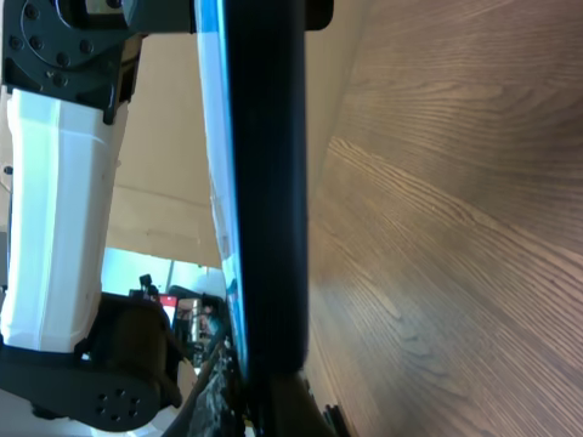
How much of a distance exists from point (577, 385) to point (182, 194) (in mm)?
780

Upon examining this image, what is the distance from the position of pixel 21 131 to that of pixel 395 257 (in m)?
0.46

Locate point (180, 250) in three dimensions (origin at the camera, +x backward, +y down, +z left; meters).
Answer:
(-0.939, 0.078, 0.270)

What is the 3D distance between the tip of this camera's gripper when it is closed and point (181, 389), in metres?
0.26

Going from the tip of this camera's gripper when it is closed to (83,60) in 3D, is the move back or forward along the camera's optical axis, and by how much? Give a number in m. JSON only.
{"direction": "forward", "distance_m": 0.100}

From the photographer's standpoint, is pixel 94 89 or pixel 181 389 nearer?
pixel 94 89

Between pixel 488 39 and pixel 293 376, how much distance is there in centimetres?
49.5

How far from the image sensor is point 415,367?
1.511 ft

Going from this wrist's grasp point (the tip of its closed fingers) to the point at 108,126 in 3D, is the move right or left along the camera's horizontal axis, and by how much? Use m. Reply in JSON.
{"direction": "left", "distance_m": 0.099}

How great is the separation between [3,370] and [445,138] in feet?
1.63

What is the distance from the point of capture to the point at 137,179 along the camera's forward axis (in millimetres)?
878

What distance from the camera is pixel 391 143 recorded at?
618mm

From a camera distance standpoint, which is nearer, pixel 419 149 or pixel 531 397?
pixel 531 397

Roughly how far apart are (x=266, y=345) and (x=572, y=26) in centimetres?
42.1

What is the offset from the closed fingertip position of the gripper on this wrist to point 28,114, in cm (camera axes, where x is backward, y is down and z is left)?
(-11.3, -9.2, 13.9)

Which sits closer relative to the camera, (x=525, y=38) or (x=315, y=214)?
(x=525, y=38)

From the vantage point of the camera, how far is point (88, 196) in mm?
234

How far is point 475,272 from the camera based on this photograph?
40.6 centimetres

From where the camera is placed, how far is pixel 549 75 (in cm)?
36.7

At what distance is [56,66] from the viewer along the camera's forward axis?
0.20m

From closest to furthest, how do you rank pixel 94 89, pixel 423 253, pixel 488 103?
1. pixel 94 89
2. pixel 488 103
3. pixel 423 253

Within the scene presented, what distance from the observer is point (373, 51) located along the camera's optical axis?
2.468 ft

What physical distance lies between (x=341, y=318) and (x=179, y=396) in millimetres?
393

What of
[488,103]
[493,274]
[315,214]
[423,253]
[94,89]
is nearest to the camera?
[94,89]

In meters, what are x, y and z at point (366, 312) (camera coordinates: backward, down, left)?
(-0.590, 0.138, -0.108)

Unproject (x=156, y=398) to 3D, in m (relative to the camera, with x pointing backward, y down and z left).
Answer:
(-0.288, 0.135, 0.101)

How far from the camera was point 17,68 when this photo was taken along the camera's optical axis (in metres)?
0.20
